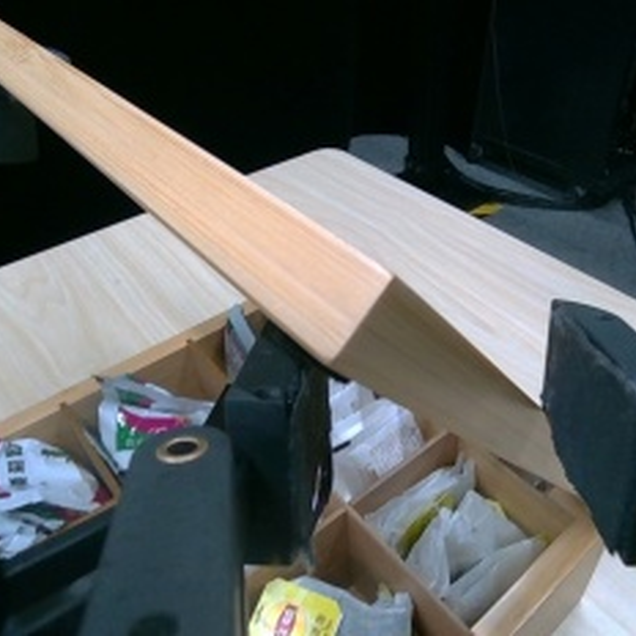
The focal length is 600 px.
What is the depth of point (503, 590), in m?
0.24
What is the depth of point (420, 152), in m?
1.71
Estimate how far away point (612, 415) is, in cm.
7.7
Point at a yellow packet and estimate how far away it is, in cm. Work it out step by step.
Position in the image: (308, 607)
Opposite edges: (259, 607), (338, 607)
Size in pixels = 338 − 259 = 79 px
True size ≈ 3.0 cm
Distance from the camera = focal length × true size ÷ size in pixels = 600 × 3.0 ÷ 79 = 22.8 cm
